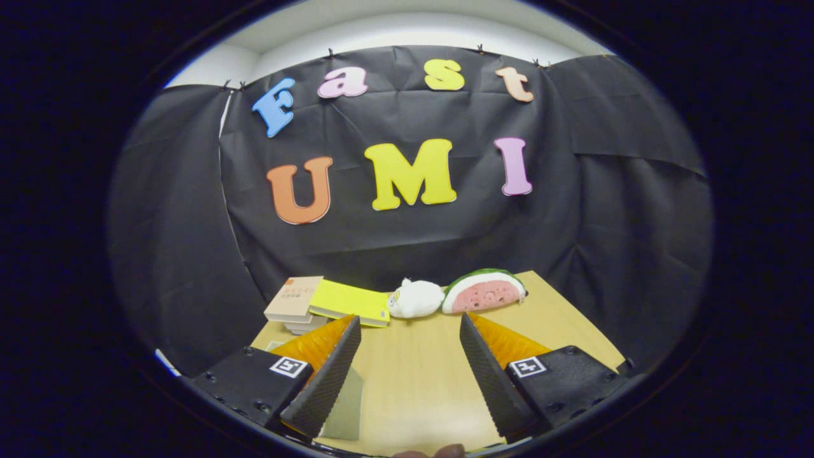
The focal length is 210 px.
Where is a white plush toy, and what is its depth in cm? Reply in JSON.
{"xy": [416, 299], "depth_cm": 59.6}
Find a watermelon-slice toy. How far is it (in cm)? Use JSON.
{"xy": [484, 292], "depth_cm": 57.1}
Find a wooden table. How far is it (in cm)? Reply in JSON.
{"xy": [413, 381], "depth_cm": 34.8}
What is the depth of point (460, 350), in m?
0.444
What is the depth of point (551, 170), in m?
0.772
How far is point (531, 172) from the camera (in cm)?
78.2
